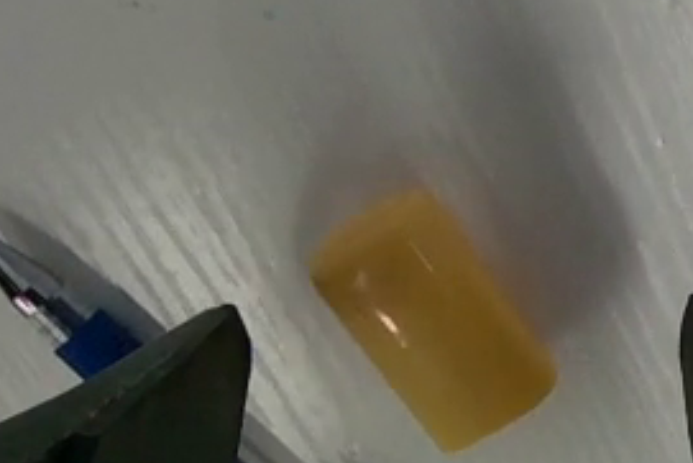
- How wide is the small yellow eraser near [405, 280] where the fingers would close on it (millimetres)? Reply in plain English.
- From the image, the width of the small yellow eraser near [405, 280] is estimated at 23 mm.
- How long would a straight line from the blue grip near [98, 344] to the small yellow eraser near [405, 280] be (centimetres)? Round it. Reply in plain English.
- The distance from the blue grip near [98, 344] to the small yellow eraser near [405, 280] is 5 cm.
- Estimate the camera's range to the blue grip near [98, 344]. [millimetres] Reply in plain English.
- The blue grip near [98, 344] has a depth from the camera of 166 mm.
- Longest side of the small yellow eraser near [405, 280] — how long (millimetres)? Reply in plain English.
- The length of the small yellow eraser near [405, 280] is about 41 mm.
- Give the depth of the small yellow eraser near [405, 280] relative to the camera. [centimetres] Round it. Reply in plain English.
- The distance between the lens and the small yellow eraser near [405, 280] is 16 cm.
